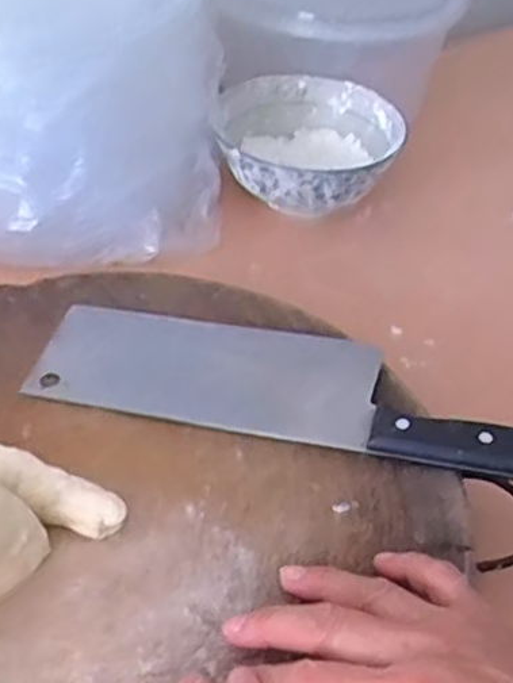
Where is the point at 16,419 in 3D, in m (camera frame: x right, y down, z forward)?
(-0.119, 0.041, 0.423)

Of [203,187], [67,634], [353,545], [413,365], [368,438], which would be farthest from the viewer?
[203,187]

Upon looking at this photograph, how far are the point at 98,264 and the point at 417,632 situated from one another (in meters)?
0.390

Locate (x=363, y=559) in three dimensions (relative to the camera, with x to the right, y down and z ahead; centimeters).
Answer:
(4.8, 9.8, 35.8)

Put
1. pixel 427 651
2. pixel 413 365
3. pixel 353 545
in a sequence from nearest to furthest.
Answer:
pixel 427 651 → pixel 353 545 → pixel 413 365

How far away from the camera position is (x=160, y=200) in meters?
0.591

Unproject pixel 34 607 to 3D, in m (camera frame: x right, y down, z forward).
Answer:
(-0.092, 0.111, 0.341)

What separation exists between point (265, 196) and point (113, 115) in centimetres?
12.7

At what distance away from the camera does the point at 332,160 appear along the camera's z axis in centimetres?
69.0

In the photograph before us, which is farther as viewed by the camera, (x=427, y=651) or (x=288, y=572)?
(x=288, y=572)

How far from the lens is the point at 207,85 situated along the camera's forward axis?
1.988ft

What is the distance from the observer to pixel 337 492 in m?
0.388

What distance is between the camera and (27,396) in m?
0.435

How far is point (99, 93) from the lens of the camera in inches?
21.34

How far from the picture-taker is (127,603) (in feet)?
1.120

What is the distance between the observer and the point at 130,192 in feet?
1.885

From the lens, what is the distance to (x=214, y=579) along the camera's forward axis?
1.146 ft

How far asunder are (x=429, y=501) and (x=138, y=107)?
13.18 inches

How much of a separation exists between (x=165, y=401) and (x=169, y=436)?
23 mm

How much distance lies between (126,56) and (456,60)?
1.103 meters

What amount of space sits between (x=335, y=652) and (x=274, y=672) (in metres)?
0.023

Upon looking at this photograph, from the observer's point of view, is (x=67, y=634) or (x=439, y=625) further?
(x=67, y=634)

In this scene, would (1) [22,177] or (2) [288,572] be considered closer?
(2) [288,572]
